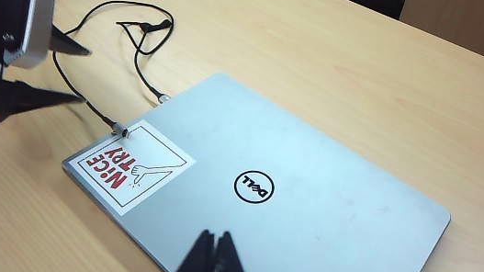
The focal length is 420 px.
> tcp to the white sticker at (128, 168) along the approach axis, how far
0.251 metres
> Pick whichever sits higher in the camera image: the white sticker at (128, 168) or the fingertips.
The white sticker at (128, 168)
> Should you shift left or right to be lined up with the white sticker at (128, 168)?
Left
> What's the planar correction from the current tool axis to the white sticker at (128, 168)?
Left: 0.126 metres, then down: 0.209 metres
